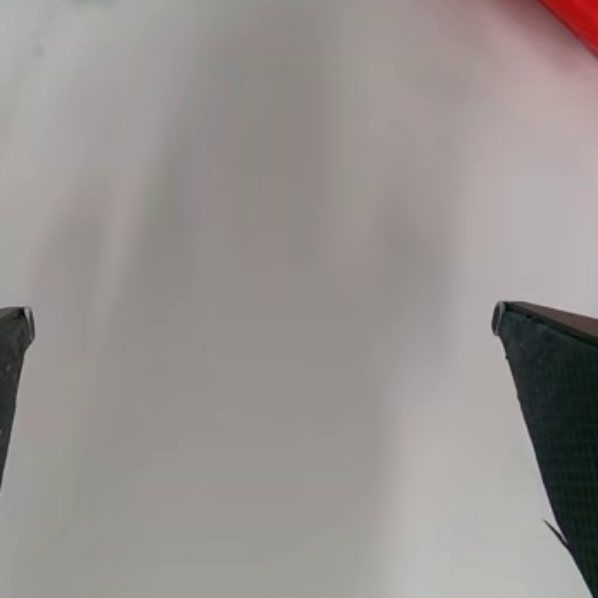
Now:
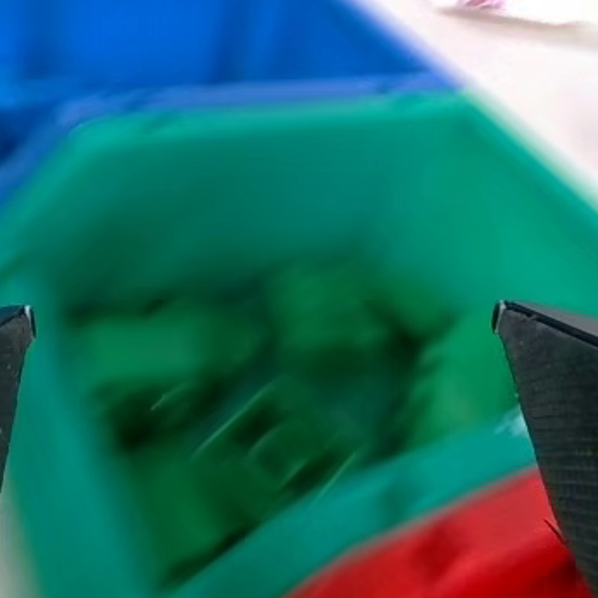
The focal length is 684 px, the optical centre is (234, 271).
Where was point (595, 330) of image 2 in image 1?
on the gripper
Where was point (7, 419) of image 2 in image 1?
on the gripper
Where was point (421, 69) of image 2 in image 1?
out of view
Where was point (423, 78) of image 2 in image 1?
out of view
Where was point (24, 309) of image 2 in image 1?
on the gripper
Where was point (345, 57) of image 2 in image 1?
out of view
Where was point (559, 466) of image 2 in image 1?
on the gripper
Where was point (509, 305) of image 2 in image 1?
on the gripper
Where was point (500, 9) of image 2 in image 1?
out of view
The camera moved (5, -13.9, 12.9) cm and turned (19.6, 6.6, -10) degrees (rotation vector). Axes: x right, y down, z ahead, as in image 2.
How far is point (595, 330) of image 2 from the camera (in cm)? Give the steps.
Same point in image 1: it moves with the camera, so can't triangulate
Estimated depth ~ 8.0 cm
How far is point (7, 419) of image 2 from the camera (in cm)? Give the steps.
Same point in image 1: it moves with the camera, so can't triangulate
Estimated depth ~ 9.3 cm
